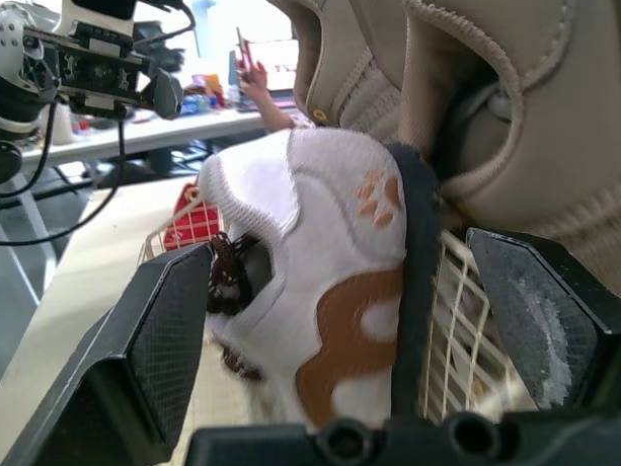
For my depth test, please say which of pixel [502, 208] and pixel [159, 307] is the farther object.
pixel [502, 208]
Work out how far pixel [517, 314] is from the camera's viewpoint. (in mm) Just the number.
82
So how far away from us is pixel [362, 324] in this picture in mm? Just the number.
117
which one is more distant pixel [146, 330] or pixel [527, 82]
pixel [527, 82]
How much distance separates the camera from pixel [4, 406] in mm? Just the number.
312
